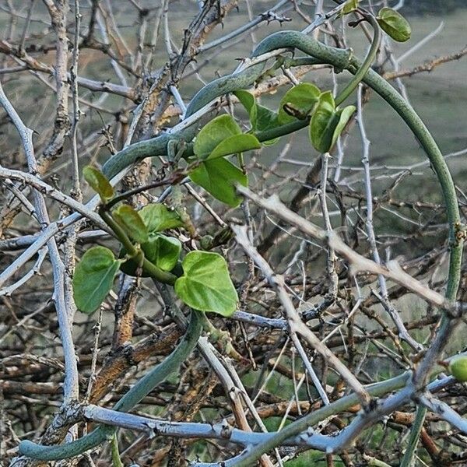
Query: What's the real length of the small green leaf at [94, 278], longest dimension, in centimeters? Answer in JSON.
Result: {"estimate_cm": 4.6}
